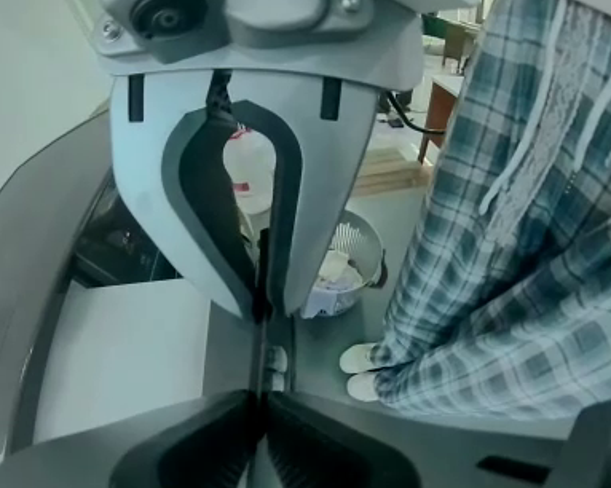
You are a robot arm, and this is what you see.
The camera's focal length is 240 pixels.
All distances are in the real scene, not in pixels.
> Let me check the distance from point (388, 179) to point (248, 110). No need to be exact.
approx 139 cm
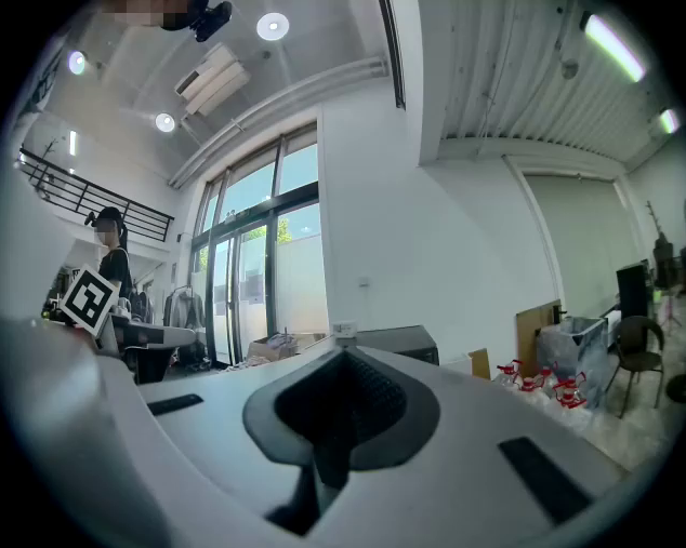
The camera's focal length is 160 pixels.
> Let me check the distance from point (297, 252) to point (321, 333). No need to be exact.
approx 112 cm
